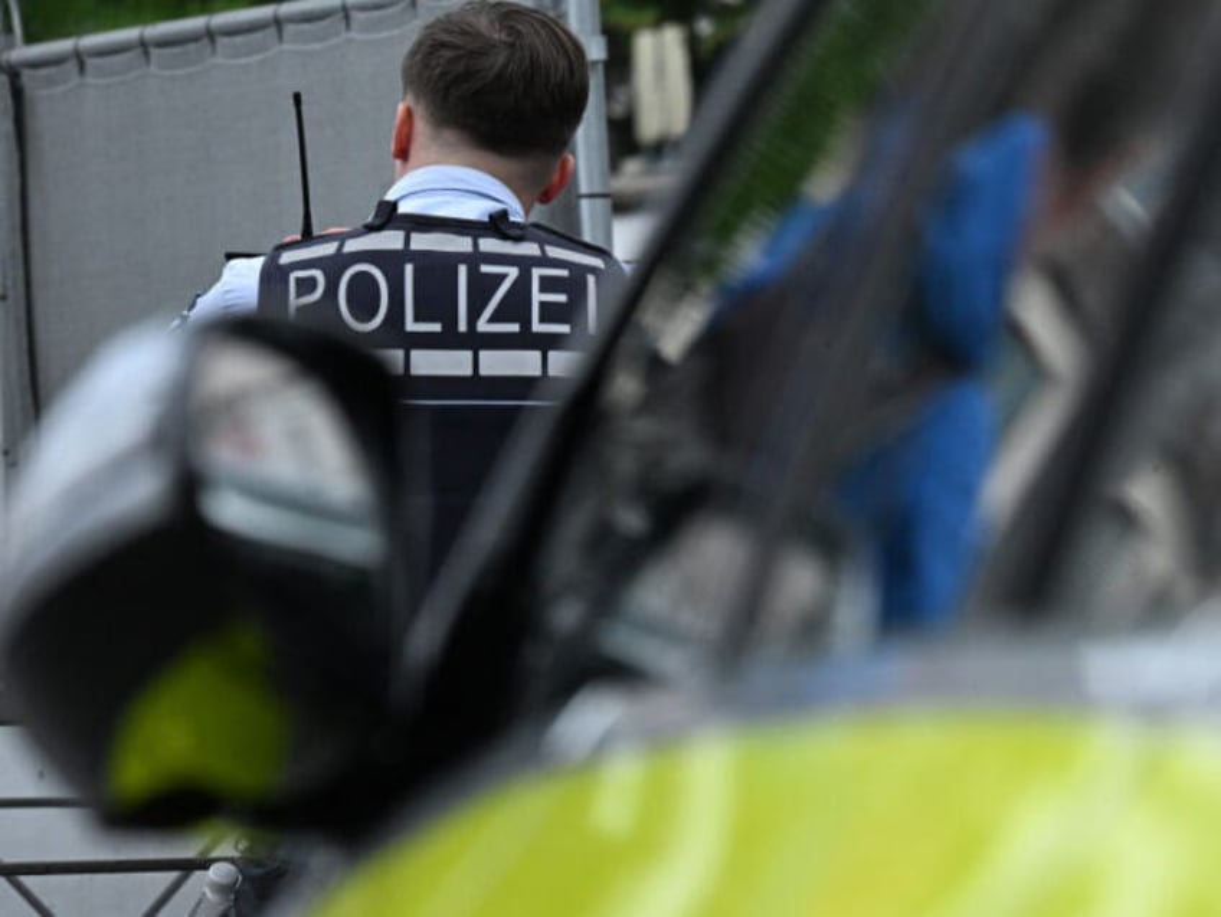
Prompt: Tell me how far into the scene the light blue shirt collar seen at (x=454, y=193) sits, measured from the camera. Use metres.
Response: 4.43

